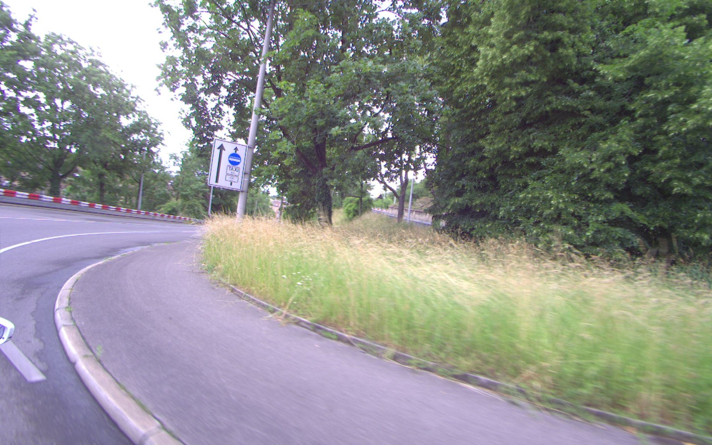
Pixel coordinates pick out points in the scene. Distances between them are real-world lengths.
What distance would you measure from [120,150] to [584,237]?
122 feet

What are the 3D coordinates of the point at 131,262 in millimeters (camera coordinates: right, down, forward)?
(-5728, 737, 9270)

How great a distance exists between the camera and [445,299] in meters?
4.83

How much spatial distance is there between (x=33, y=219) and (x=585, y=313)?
21113 millimetres

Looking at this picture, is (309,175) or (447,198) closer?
(447,198)

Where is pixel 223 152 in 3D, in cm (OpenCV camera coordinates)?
(-516, -295, 1402)

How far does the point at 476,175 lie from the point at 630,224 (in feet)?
16.3

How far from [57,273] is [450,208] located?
11.3 meters

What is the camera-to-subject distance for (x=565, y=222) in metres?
10.0

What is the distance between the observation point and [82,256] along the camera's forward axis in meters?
9.79

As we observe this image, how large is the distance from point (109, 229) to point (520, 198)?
61.0 ft

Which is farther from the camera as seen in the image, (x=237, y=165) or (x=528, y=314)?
(x=237, y=165)

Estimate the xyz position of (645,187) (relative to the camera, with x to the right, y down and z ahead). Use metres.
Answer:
(7.32, -1.10, 9.31)

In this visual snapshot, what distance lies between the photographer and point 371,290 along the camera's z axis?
4799 mm

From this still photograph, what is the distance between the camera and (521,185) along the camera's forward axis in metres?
12.3

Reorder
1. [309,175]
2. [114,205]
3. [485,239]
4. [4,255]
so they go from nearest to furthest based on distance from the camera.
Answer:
1. [4,255]
2. [485,239]
3. [309,175]
4. [114,205]

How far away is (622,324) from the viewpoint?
11.0ft

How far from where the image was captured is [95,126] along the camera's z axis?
30.7 m

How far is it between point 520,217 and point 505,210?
78 cm

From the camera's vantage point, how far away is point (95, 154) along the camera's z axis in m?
30.6

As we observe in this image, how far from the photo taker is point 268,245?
22.1 feet

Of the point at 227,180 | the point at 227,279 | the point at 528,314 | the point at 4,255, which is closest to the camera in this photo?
the point at 528,314

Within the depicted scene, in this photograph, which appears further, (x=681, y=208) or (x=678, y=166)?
(x=681, y=208)
